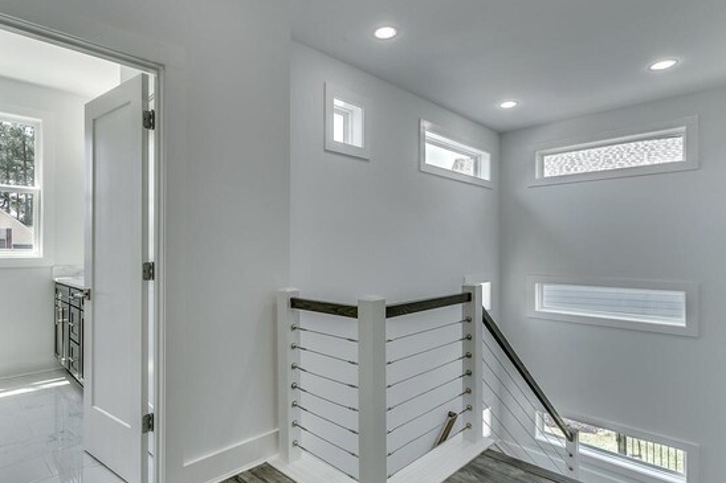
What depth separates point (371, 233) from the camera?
12.2ft

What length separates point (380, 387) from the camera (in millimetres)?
1942

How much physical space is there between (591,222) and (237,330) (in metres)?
4.39

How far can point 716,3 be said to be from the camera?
271 centimetres

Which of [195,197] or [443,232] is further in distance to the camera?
[443,232]

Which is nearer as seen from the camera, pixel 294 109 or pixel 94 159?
pixel 94 159

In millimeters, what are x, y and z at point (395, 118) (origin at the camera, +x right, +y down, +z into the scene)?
(310, -1211, 3996)

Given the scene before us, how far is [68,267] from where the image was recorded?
4.02 meters

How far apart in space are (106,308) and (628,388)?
513 cm

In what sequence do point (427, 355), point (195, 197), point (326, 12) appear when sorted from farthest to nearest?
point (427, 355) → point (326, 12) → point (195, 197)

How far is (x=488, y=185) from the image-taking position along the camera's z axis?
540 cm

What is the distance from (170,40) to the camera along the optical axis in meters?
1.94

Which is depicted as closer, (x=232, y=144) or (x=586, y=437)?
(x=232, y=144)

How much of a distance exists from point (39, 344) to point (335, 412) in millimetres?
3105

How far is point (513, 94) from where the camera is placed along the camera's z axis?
4261 millimetres

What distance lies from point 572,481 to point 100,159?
3278mm

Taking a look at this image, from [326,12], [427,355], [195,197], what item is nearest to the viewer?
[195,197]

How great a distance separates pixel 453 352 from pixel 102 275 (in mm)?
3590

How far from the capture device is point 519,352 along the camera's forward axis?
210 inches

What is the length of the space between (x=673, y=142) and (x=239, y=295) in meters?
4.81

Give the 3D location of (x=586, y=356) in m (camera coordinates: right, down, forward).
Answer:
(2.63, 1.37, 4.82)

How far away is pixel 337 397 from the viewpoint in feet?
10.9

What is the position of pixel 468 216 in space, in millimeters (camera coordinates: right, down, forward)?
(1290, -306, 5018)
